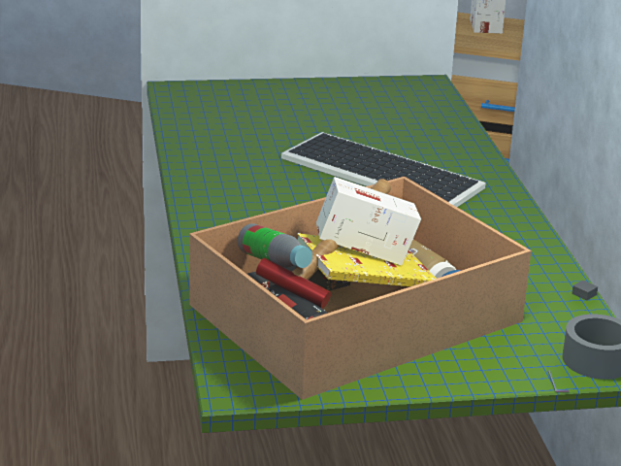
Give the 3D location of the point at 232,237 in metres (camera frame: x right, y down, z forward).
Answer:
(-0.117, 0.007, 2.100)

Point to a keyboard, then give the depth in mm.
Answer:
[377,166], 2549 mm

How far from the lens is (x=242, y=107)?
9.272ft

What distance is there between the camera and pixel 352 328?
6.220 ft

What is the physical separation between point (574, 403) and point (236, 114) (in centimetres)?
109.9

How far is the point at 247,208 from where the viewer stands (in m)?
2.414

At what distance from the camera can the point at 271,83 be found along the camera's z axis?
2949mm

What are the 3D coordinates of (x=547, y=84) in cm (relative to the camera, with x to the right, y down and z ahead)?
(49.0, -30.6, 290.3)

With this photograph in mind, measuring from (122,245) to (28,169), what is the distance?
1.877 ft

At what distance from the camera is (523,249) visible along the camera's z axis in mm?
2054

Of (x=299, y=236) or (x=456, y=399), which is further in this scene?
(x=299, y=236)

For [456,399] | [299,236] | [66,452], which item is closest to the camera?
[456,399]

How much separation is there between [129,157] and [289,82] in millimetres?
1405

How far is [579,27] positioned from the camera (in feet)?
8.878

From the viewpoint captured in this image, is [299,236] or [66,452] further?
[66,452]

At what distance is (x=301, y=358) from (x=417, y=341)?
199 mm

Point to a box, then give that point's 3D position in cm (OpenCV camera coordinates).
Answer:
[368, 221], at (8.4, -1.6, 204.5)

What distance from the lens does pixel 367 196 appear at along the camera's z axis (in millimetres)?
2055

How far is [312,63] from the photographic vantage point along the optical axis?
9.772 feet
